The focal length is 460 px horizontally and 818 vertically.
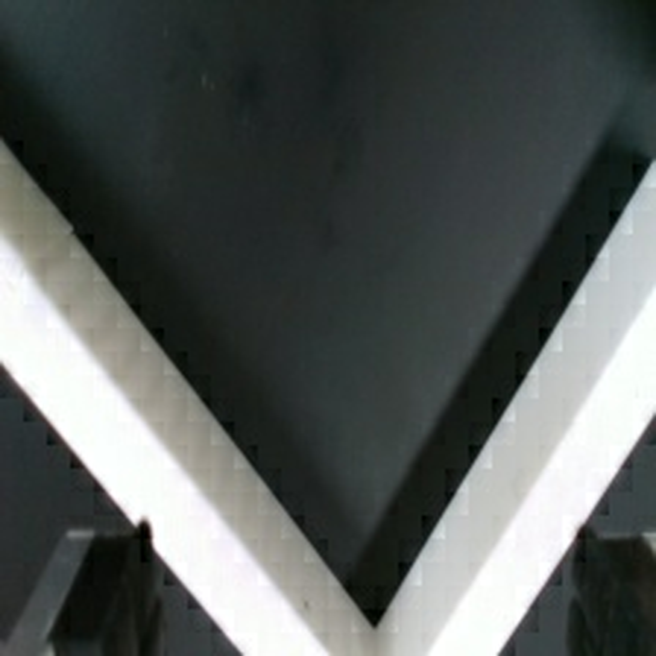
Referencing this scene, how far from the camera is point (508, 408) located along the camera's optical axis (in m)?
0.185

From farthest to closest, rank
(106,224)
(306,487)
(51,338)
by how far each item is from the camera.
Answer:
(306,487) → (106,224) → (51,338)

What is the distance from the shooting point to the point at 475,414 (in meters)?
0.186

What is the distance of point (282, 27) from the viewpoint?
0.159 m

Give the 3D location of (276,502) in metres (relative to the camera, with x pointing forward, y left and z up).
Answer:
(0.187, 0.023, -0.041)

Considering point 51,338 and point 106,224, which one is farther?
point 106,224

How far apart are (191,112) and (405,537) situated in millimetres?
127

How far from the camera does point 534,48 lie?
16.3 centimetres

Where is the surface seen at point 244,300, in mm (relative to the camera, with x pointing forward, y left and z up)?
(175, 34, 5)

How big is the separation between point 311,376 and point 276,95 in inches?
2.40

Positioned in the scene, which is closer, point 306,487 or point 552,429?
point 552,429

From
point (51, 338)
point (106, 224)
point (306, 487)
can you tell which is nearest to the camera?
point (51, 338)

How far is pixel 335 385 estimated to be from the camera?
0.182 m

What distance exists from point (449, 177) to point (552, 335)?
0.055 m

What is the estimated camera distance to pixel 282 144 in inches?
6.53

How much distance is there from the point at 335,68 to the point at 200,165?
52 mm

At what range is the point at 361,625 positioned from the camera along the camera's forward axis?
0.195 m

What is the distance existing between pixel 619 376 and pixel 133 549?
149 mm

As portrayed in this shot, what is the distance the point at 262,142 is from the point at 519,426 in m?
0.113

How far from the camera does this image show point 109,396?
14.8 cm

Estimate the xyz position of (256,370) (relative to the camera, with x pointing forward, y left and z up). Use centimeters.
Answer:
(18.0, 3.0, -1.0)

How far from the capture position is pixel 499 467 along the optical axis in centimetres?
17.6
